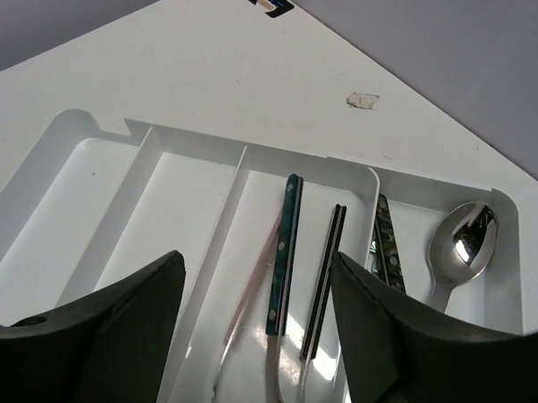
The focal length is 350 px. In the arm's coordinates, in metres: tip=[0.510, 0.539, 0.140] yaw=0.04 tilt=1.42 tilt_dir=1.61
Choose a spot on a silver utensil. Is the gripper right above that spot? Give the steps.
Silver utensil: pixel (462, 247)
Where the gripper would land: (261, 322)
Offset right in the picture ≈ 0.139 m
Offset up in the picture ≈ 0.046 m
Picture right, in the arm's axes = (cos(yaw), sin(yaw)) = (cos(0.04), sin(0.04)) = (0.999, 0.040)
Picture up, in the arm's axes = (-sin(yaw), cos(yaw)) = (-0.040, 0.999)
Move = offset right × picture right + offset up × picture up = 0.139 × (0.999, 0.040) + 0.046 × (-0.040, 0.999) = (0.137, 0.052) m
Target = tip + move = (0.510, 0.539) + (0.137, 0.052) = (0.647, 0.591) m
Length of the move = √(0.137² + 0.052²) = 0.147 m
Lined up (within 0.02 m)? 0.147 ≥ 0.02, so no
